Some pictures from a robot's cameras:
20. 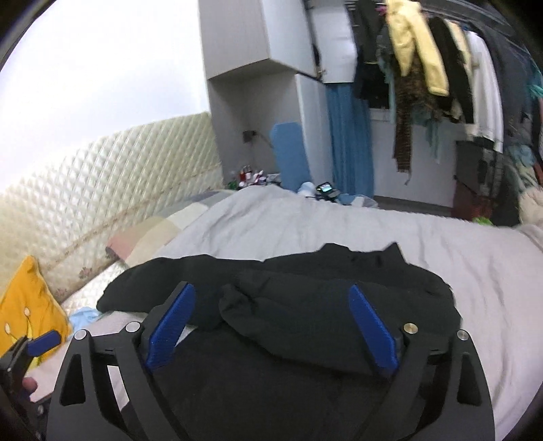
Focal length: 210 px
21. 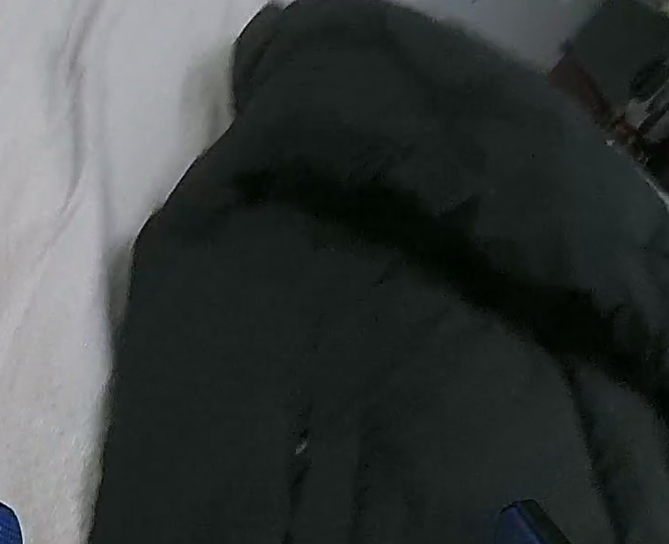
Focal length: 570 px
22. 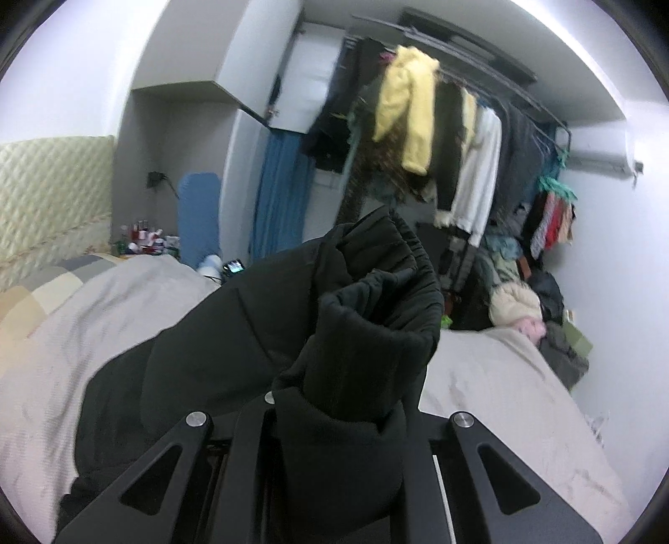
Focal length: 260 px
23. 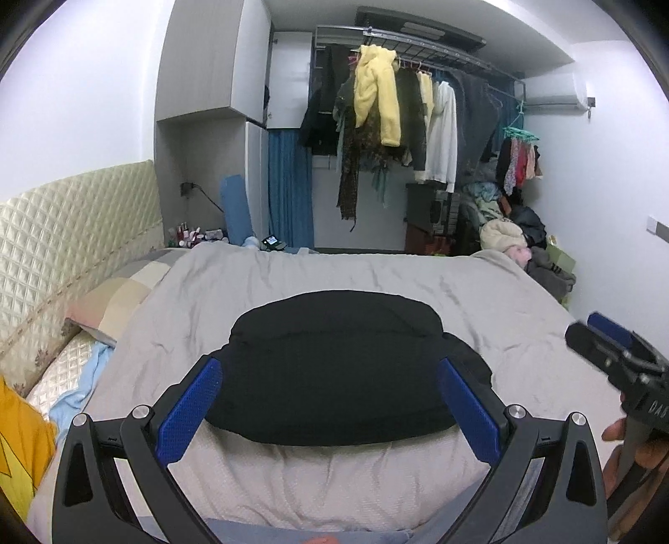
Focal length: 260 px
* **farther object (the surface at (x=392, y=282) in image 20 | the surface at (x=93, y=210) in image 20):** surface at (x=93, y=210) in image 20
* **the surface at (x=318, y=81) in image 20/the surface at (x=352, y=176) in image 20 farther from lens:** surface at (x=352, y=176) in image 20
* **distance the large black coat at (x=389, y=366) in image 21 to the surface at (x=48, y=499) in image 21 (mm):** 183
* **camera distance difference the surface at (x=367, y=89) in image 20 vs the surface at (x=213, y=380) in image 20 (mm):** 1025
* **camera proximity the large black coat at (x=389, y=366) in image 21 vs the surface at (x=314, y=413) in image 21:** surface at (x=314, y=413) in image 21
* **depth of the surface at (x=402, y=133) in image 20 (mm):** 1038
